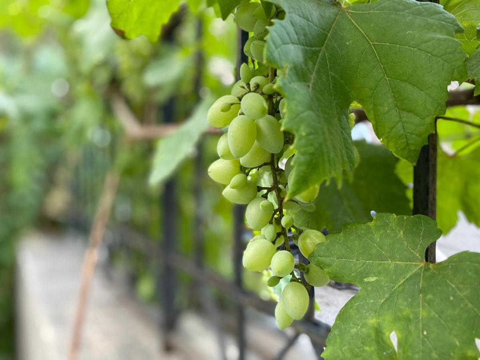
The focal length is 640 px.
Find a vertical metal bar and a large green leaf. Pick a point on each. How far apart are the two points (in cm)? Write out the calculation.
Vertical metal bar: at (426, 187), depth ≈ 32.4 cm
Large green leaf: at (359, 193), depth ≈ 35.2 cm
Difference in the image plane ≈ 2.9 cm
Depth difference = 35.2 − 32.4 = 2.8 cm
Straight-line distance = √(difference in the image plane² + depth difference²) = √(2.9² + 2.8²) = 4.0 cm
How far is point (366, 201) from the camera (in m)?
0.35
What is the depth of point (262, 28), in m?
0.29
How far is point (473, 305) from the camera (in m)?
0.26
